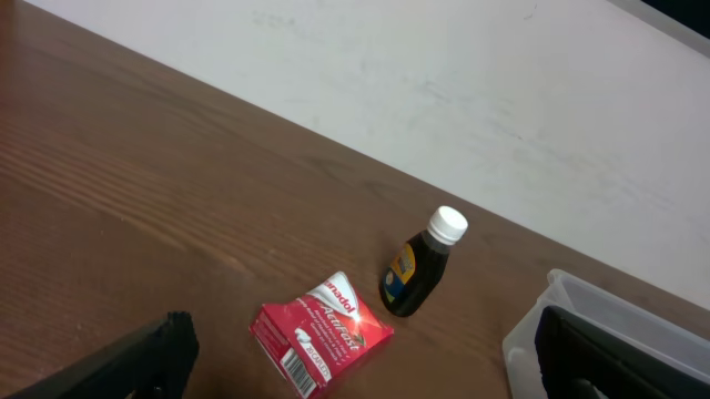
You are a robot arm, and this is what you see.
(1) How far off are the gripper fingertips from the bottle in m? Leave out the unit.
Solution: 0.237
